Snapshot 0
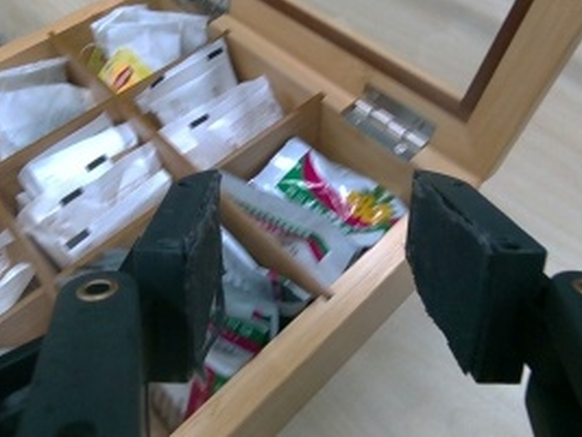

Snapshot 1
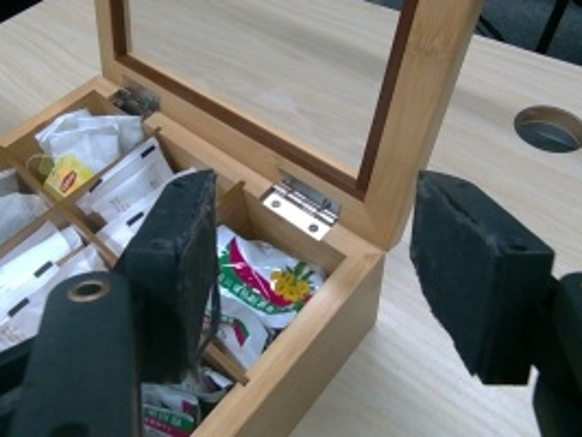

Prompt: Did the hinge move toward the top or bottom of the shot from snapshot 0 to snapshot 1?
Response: Bottom.

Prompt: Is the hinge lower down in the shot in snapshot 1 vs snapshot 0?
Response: Yes.

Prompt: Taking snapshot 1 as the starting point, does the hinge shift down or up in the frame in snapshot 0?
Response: Up.

